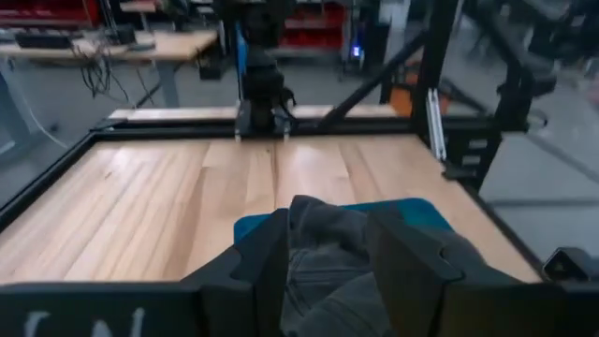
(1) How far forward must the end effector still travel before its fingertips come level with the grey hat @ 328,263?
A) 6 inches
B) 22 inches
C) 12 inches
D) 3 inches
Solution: A) 6 inches
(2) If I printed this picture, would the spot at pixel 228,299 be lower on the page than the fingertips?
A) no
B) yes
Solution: B) yes
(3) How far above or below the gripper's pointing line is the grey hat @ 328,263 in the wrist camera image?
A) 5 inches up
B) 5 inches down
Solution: B) 5 inches down
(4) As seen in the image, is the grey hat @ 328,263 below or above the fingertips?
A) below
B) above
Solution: A) below
